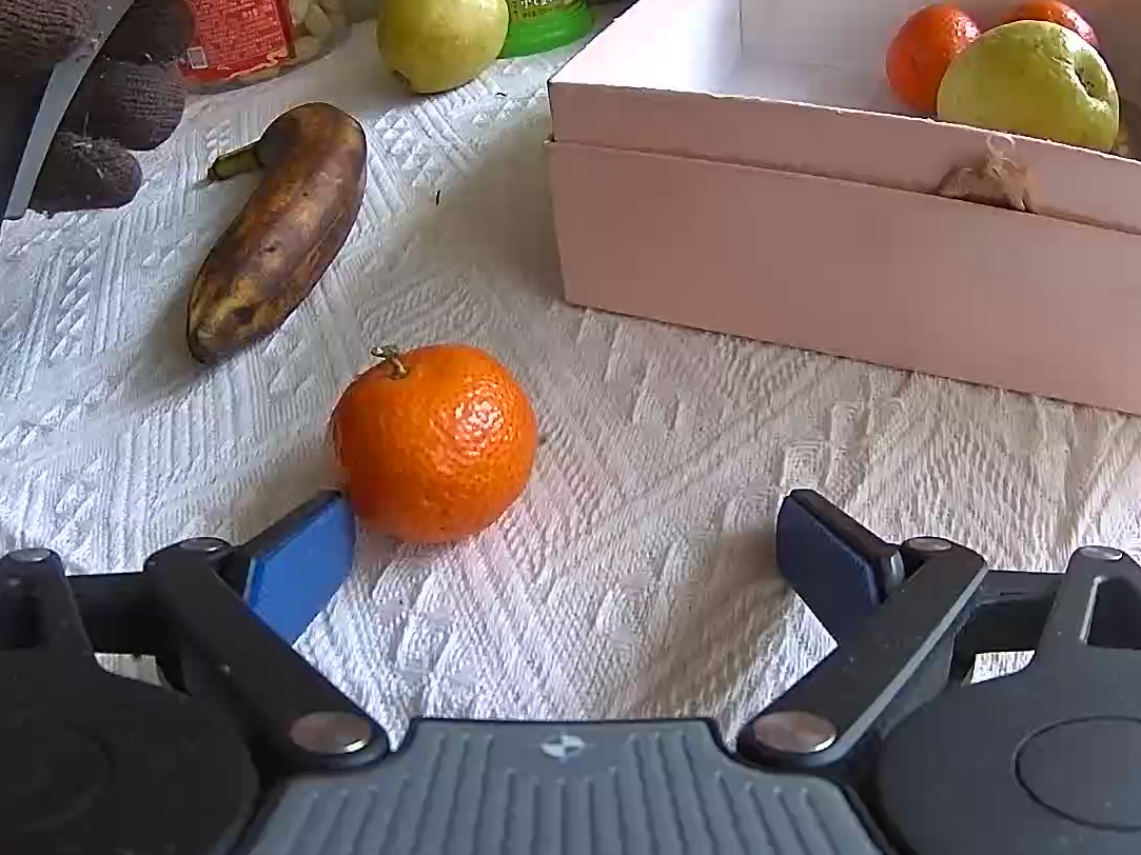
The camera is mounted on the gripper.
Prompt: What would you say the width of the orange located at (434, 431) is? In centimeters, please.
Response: That'd be about 4.3 cm.

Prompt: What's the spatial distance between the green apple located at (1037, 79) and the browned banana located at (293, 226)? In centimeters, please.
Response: Roughly 22.9 cm in a straight line.

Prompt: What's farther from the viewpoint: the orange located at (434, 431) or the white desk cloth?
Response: Looks like the white desk cloth.

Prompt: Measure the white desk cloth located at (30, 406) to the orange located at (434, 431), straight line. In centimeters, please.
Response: I get 16.8 cm.

